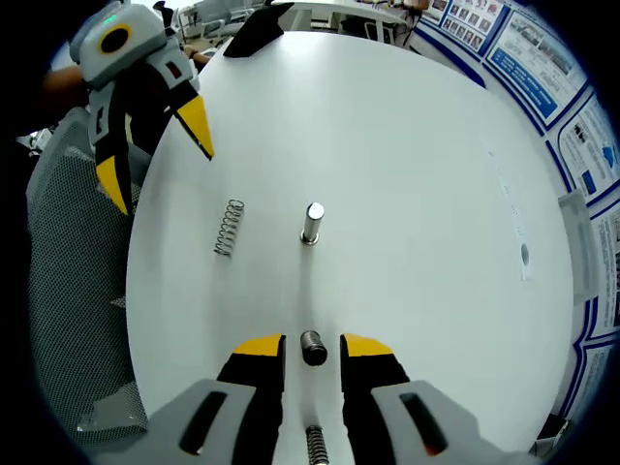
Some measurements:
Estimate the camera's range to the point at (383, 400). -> about 1.7 inches
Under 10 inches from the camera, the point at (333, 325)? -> yes
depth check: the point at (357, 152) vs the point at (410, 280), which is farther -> the point at (357, 152)
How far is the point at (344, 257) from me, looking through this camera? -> about 7.3 inches
